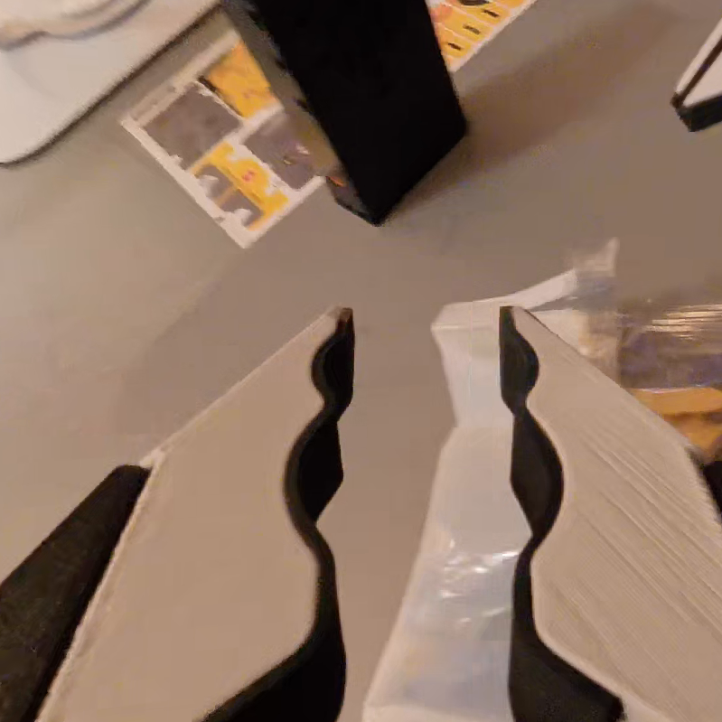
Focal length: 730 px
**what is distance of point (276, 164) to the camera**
Close to 12.9 inches.

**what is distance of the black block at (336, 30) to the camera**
Close to 9.0 inches.

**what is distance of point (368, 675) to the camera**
Close to 8.1 inches.

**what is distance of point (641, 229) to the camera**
Close to 9.5 inches.

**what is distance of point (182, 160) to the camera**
Close to 13.9 inches.

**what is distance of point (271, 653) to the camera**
Close to 2.8 inches.

